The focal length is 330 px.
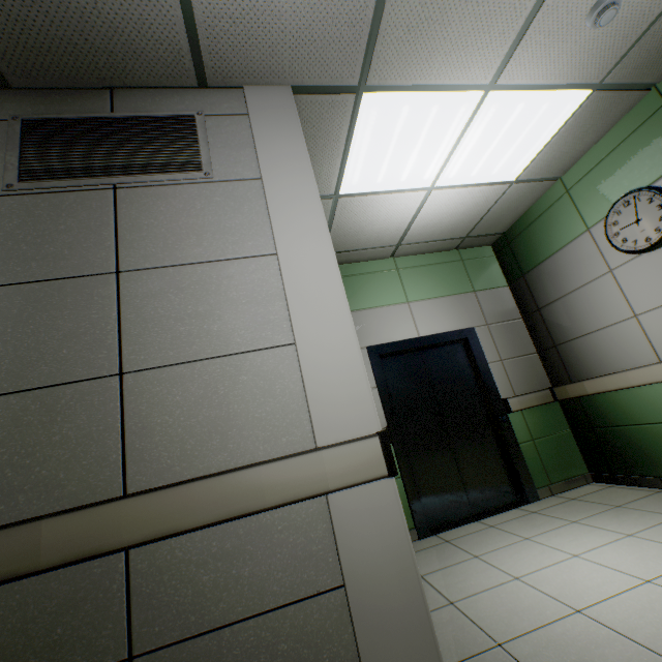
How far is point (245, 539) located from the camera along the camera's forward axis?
1.26m

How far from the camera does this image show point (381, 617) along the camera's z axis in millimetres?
1218

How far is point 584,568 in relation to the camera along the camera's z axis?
7.18 feet

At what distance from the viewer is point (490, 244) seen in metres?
4.88

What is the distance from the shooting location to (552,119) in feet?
9.36

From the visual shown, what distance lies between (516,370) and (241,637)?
4.16 metres

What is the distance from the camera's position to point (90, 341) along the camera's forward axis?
4.64ft

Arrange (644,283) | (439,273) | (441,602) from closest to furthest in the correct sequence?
(441,602) → (644,283) → (439,273)

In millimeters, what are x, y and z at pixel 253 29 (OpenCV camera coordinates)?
(-412, -1612, 1770)

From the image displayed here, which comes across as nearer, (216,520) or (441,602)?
(216,520)

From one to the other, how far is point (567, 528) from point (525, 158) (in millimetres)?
3416

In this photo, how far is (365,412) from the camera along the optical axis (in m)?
1.46

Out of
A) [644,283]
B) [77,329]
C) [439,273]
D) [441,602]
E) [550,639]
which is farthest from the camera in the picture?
[439,273]

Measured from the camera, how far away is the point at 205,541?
1235 millimetres

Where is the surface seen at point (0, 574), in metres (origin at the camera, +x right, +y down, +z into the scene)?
(-1.08, 0.80, 1.08)

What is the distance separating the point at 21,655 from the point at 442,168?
3885 millimetres

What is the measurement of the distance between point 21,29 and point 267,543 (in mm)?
2564

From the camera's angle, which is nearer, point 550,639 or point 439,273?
point 550,639

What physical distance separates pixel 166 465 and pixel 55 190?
145cm

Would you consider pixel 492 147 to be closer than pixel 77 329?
No

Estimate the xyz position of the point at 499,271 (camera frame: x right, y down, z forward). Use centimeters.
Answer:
(242, -86, 477)

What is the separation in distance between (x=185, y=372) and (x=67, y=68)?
1768 mm

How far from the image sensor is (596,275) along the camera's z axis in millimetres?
3486
